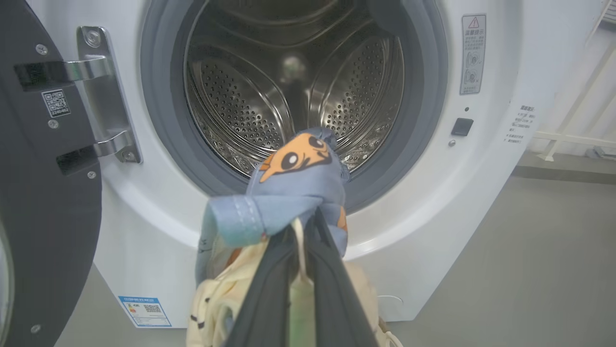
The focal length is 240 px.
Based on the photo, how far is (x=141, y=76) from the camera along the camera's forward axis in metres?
0.214

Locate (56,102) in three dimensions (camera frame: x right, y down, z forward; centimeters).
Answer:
(-19.3, -5.2, 16.9)

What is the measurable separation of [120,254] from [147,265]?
0.039 metres

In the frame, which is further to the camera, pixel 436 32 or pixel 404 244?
pixel 404 244

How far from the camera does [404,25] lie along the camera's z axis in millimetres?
219

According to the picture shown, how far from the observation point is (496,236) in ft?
2.421

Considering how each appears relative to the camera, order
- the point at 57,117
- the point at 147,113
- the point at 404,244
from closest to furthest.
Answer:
the point at 57,117 < the point at 147,113 < the point at 404,244

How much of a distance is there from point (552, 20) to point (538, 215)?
97.4 centimetres

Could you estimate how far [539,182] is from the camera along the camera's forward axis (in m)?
1.086

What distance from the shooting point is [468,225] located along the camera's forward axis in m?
0.337

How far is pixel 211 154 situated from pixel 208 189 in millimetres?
46

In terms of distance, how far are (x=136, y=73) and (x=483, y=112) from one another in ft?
1.202

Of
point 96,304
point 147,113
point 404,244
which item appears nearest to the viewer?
point 147,113

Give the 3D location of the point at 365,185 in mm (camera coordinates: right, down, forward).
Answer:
(78, 23, 317)

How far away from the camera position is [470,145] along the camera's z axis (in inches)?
11.10

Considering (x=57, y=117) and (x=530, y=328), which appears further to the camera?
(x=530, y=328)

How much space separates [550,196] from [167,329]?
4.796 ft

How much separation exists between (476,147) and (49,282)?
0.457 meters

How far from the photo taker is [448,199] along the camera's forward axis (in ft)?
1.018

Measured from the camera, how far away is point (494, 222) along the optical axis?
2.629 feet

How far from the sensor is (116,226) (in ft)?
0.945

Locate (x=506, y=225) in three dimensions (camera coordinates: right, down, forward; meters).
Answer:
(0.692, 0.196, 0.789)
